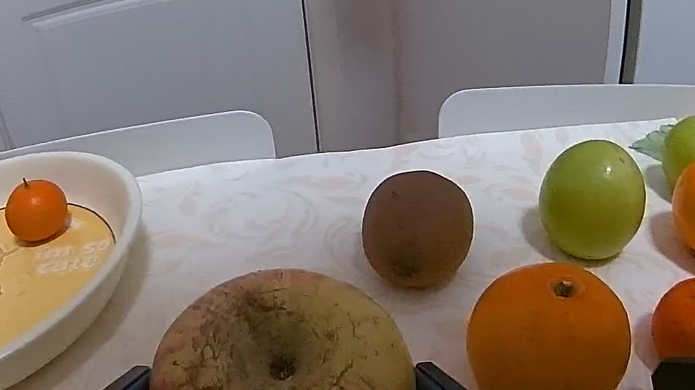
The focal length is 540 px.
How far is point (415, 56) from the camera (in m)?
0.979
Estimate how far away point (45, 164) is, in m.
0.309
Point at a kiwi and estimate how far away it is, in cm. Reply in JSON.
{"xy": [418, 217], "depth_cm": 21.9}
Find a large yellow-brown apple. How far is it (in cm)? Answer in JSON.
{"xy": [281, 383], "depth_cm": 12.2}
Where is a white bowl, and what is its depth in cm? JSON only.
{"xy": [96, 184], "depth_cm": 29.2}
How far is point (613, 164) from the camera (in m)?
0.207
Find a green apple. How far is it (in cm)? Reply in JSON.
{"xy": [594, 187], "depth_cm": 20.7}
